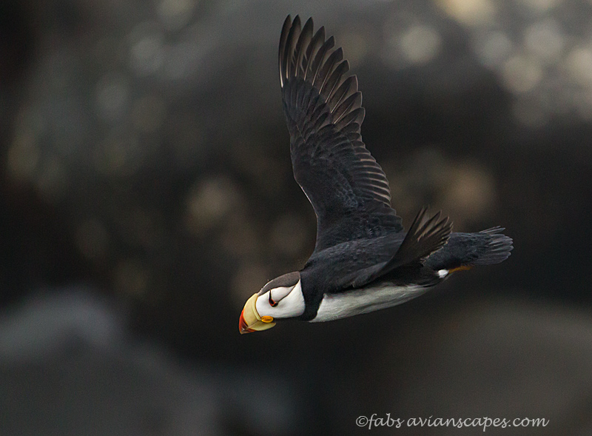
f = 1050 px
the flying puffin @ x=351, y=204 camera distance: 4.2 feet
